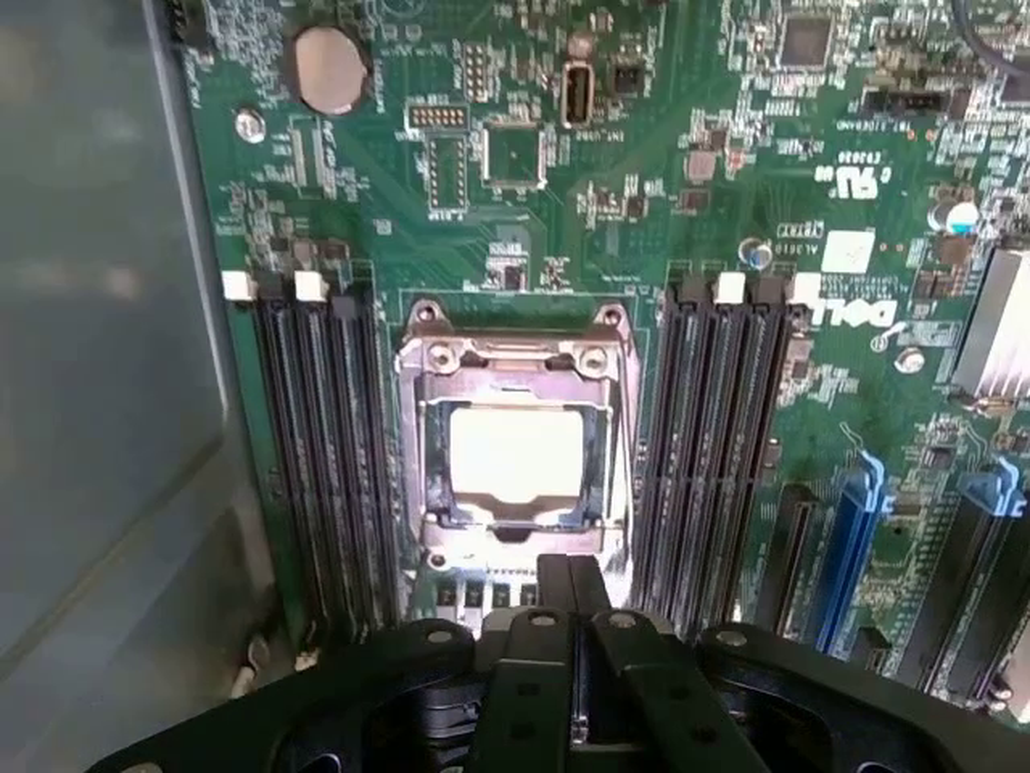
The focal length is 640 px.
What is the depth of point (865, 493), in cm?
19.7
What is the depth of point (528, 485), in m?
0.208
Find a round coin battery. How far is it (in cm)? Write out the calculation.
Location: (330, 68)
Opposite edges: (296, 74), (366, 67)
Size in the image = sqrt((366 - 296)^2 + (74 - 67)^2) = 70 px
True size: about 1.8 cm
Distance = focal length * true size / size in the image = 640 * 1.8 / 70 = 16.5 cm
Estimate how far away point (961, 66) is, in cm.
15.9
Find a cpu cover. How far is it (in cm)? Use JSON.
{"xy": [604, 467], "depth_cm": 20.8}
